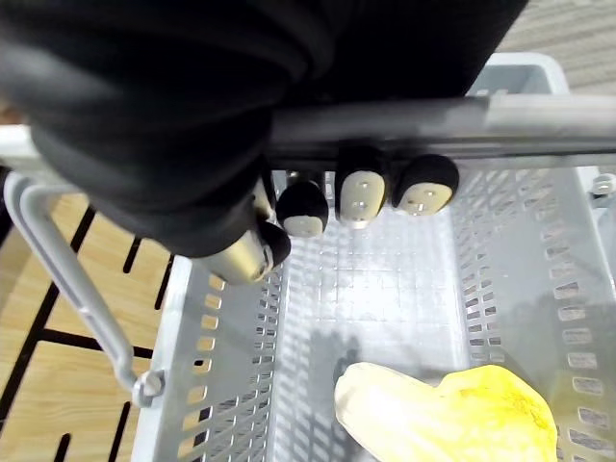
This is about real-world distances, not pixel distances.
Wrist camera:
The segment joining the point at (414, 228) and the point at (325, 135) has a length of 306 millimeters.
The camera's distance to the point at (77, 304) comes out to 127 millimeters.
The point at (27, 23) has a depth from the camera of 36 millimeters.
